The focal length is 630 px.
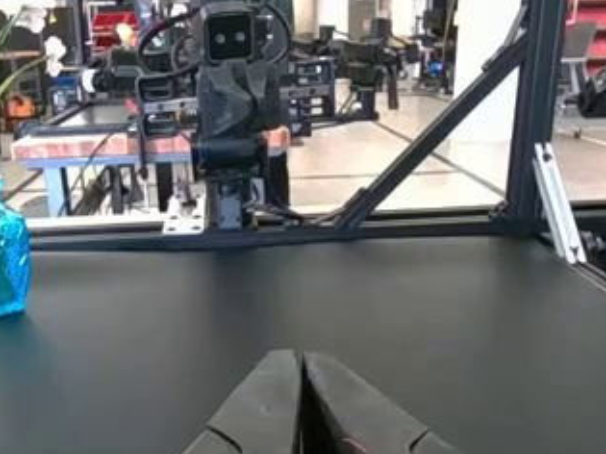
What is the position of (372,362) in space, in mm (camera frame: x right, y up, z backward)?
(52, -105, -481)

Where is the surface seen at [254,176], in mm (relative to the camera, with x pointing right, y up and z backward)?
(-58, 59, -739)

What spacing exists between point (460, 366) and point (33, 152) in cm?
157.9

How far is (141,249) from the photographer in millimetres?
738

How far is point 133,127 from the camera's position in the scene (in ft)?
6.049

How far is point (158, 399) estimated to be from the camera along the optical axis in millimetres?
432

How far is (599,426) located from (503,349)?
0.108m

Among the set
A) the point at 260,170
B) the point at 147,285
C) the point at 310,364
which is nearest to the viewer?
the point at 310,364

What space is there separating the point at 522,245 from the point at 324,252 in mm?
230

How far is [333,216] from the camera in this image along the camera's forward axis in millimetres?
785

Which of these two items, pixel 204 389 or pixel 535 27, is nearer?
pixel 204 389

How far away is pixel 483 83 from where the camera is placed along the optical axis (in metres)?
0.747

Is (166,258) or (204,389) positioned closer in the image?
(204,389)

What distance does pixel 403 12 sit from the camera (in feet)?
15.282

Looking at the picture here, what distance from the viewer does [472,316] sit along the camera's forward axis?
1.842ft

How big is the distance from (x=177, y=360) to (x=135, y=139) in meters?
1.393

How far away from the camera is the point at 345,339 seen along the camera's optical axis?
52.1cm

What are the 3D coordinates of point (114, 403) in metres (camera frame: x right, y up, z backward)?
(-0.135, -0.125, -0.426)

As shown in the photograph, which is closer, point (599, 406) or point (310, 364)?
point (310, 364)

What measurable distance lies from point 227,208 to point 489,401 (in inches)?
16.05

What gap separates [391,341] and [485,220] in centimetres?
32.8

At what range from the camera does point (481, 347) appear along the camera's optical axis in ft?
1.658

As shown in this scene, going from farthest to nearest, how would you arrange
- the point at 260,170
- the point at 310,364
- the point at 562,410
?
1. the point at 260,170
2. the point at 562,410
3. the point at 310,364
